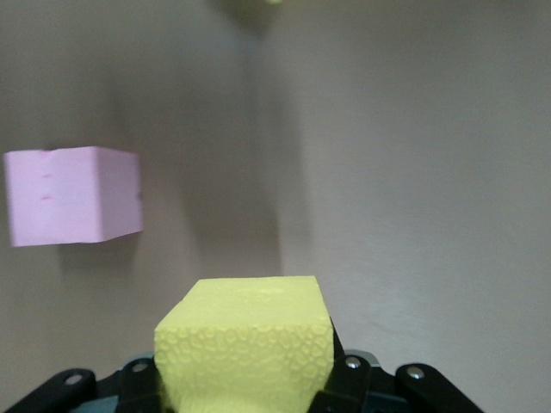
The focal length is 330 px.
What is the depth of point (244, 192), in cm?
26.1
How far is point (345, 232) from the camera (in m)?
0.256
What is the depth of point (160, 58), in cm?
26.2
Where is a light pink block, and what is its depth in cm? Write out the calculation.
Location: (71, 195)
Endpoints: (70, 149), (76, 242)
Size in pixels = sqrt((76 - 70)^2 + (242 - 149)^2) = 93 px
True size ≈ 5.8 cm
Depth = focal length * true size / size in pixels = 330 * 5.8 / 93 = 20.6 cm
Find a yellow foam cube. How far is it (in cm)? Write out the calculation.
Location: (244, 346)
Endpoints: (155, 344), (332, 344)
Size in pixels = 332 - 155 = 177 px
True size ≈ 6.0 cm
Depth = focal length * true size / size in pixels = 330 * 6.0 / 177 = 11.2 cm
